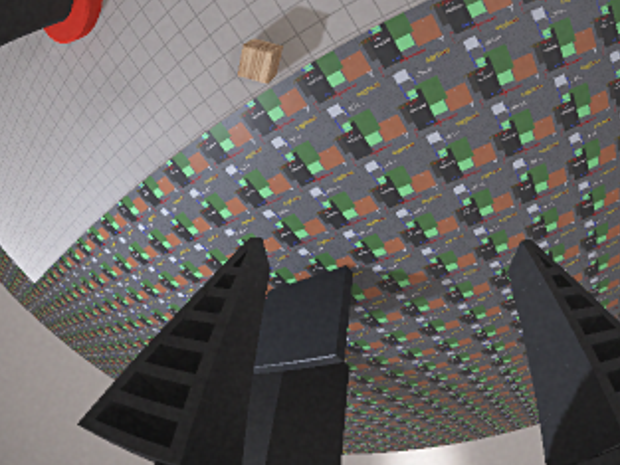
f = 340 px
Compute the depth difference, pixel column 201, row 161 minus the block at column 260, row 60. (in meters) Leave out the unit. 0.886
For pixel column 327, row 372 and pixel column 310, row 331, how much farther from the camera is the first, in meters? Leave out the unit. 0.558
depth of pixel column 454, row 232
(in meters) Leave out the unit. 1.113
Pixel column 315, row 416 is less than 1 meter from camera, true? No
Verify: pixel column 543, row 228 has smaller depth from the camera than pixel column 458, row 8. No
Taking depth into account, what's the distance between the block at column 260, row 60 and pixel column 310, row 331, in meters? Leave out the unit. 1.061
